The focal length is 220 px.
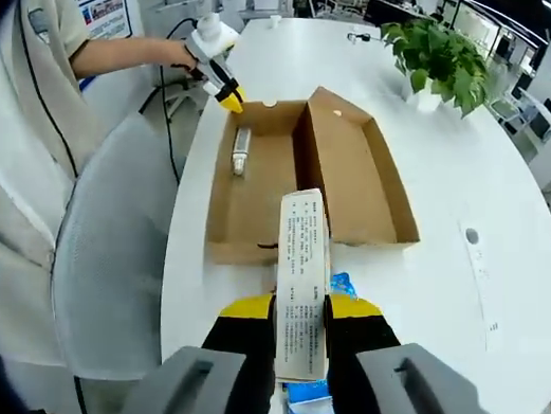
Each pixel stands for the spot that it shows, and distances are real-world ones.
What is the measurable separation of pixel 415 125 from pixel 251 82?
51.0cm

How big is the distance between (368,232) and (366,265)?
64mm

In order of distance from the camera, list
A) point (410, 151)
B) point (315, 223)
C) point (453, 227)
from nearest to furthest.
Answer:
1. point (315, 223)
2. point (453, 227)
3. point (410, 151)

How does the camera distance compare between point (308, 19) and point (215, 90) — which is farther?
point (308, 19)

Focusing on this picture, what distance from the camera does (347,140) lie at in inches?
15.71

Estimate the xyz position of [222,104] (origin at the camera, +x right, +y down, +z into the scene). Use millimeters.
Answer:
(-104, -192, 383)

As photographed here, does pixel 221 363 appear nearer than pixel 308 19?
Yes

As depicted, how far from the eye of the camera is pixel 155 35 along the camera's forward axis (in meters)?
1.276

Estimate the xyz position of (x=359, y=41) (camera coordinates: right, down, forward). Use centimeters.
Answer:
(40.8, -85.6, 86.0)

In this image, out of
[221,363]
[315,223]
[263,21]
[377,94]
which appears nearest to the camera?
[221,363]

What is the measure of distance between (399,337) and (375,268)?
123mm

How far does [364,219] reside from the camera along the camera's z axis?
1.005 feet

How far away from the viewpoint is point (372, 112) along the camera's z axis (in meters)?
0.526

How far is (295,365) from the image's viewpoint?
0.092 meters

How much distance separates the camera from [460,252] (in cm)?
31.6

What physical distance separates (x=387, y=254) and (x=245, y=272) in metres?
0.231

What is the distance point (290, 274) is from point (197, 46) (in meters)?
0.375

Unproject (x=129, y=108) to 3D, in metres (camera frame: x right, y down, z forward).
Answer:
(-1.429, -0.902, 1.646)

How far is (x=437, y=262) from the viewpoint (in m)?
0.314

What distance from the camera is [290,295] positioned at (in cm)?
11.3

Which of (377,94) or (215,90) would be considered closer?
(215,90)

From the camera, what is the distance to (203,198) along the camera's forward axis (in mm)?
401

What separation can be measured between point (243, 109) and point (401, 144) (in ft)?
1.229
